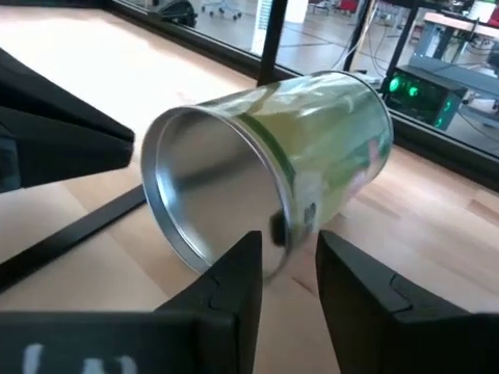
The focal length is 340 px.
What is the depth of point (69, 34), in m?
0.418
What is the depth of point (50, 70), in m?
0.308
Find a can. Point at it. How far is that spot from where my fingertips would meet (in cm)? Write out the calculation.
Where the fingertips would meet: pixel (291, 247), depth ≈ 10.9 cm
Can: pixel (255, 144), depth ≈ 9.7 cm
Forward = object depth − fingertip depth = 9.7 − 10.9 = -1.2 cm
Right of the fingertips ≈ -1.2 cm
Down from the fingertips ≈ -3.1 cm
Total distance = √(forward² + right² + down²) = √((-1.2)² + (-1.2)² + (-3.1)²) = 3.5 cm
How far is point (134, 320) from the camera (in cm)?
3.4
